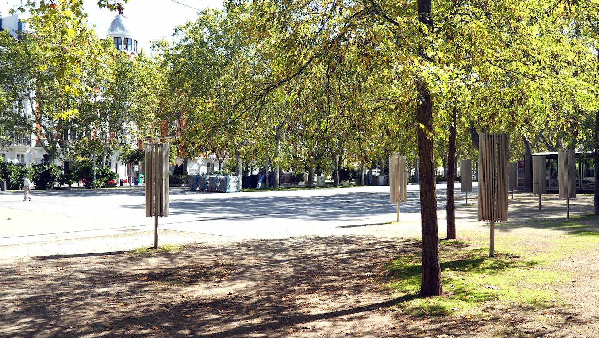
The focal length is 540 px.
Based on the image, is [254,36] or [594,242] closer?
[254,36]

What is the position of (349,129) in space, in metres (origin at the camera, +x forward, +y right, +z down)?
(8.54, 0.80, -0.63)

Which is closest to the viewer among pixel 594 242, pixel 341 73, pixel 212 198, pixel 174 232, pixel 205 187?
pixel 341 73

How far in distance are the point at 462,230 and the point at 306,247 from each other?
188 inches

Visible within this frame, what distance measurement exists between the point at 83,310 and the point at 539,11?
1374 cm

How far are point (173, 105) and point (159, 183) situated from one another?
39222 mm

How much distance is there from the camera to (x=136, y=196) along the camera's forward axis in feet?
108

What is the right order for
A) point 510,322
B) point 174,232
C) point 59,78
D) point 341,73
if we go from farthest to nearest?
point 174,232 → point 59,78 → point 341,73 → point 510,322

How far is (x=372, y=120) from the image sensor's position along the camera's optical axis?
27.5 ft

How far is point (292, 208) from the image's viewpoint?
23831 millimetres

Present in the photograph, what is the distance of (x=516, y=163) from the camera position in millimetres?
38948

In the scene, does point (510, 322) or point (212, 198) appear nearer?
point (510, 322)

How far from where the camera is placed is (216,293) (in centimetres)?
735

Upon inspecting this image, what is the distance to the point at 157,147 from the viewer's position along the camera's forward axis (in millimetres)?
11048

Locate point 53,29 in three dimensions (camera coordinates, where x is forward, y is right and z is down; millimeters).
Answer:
(9918, -4537, -2565)

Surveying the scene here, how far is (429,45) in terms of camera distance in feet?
20.8

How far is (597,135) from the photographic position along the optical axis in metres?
17.6

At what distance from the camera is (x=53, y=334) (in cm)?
550

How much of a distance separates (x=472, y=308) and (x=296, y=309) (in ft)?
6.81

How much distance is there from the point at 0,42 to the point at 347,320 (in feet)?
149

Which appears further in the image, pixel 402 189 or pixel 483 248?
pixel 402 189

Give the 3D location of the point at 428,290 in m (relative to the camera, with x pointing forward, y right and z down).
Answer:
(6.88, 1.66, 1.56)

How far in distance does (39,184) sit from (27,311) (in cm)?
4212
